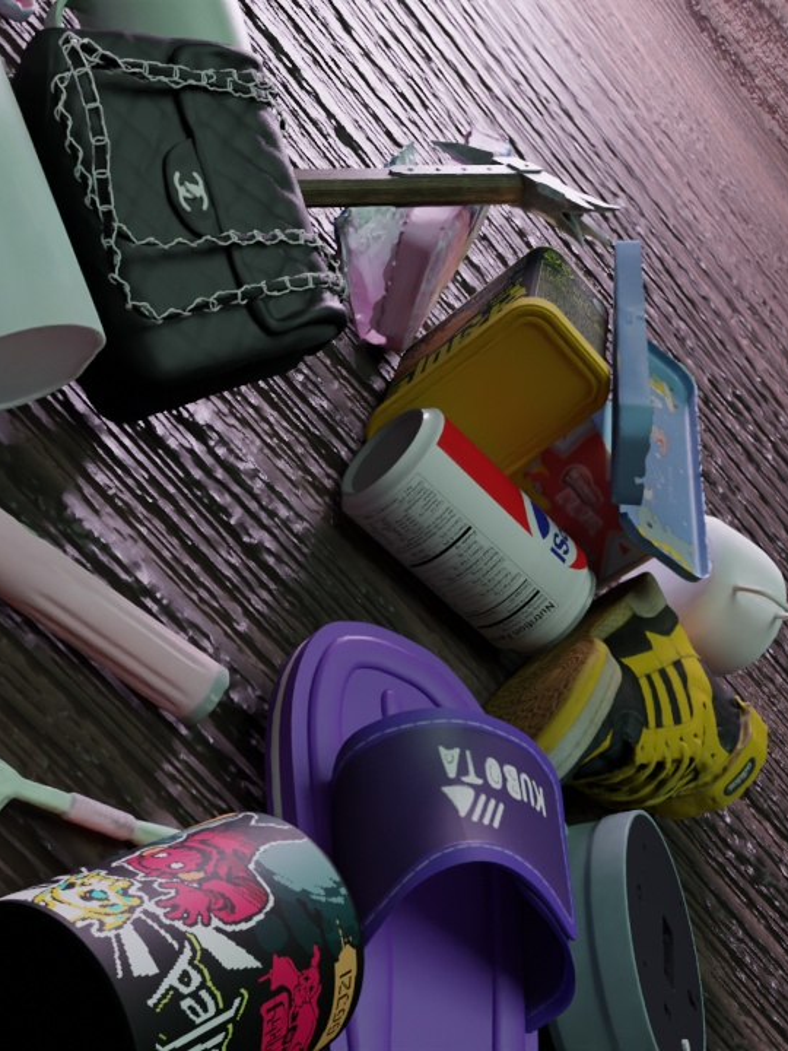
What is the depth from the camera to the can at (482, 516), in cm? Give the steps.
Edge pixels: (368, 439), (569, 631)
True span across the line of sight ≈ 14.5 cm
Apparent span = sqrt((569 - 368)^2 + (631 - 439)^2) = 278 px
Focal length ≈ 1340 px
Distance from the camera = focal length * true span / apparent span = 1340 * 14.5 / 278 = 69.9 cm
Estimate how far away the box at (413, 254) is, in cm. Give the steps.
Edge pixels: (485, 131), (361, 338)
True span across the line of sight ≈ 15.4 cm
Apparent span = sqrt((485 - 361)^2 + (338 - 131)^2) = 241 px
Distance from the camera = focal length * true span / apparent span = 1340 * 15.4 / 241 = 85.6 cm
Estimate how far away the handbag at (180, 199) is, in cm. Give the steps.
Edge pixels: (53, 24), (143, 419)
True span across the line of sight ≈ 17.1 cm
Apparent span = sqrt((143 - 53)^2 + (419 - 24)^2) = 405 px
Distance from the camera = focal length * true span / apparent span = 1340 * 17.1 / 405 = 56.6 cm
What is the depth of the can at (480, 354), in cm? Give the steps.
Edge pixels: (370, 437), (575, 271)
True span across the line of sight ≈ 14.8 cm
Apparent span = sqrt((575 - 370)^2 + (437 - 271)^2) = 264 px
Distance from the camera = focal length * true span / apparent span = 1340 * 14.8 / 264 = 75.1 cm
